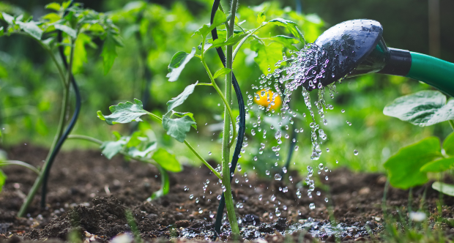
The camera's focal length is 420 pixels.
Q: Which has the larger depth value, the green stem located at (57, 134) or the green leaf located at (412, 162)? Reply in plain English.
A: The green stem is more distant.
Q: Please tell me the depth of the garden stake located at (67, 129) as seen from the camera. Report lengths in cm. No need to be exact. Reply in plain English.
A: The camera is 58 centimetres from the garden stake located at (67, 129).
Q: What distance is there between the garden stake located at (67, 129) and the green stem located at (57, 134) (cm)? No need to be exact. Reply in plain English.
A: ~3 centimetres
Q: For pixel (380, 52) and pixel (411, 167), which is farther from the camera? Reply in plain English.
A: Farther: pixel (411, 167)
Q: Please determine how far apart the green leaf located at (412, 162) and pixel (314, 57) are. Report lengths in cm. No need to be exact. Reply in plain English.
A: About 19 centimetres.
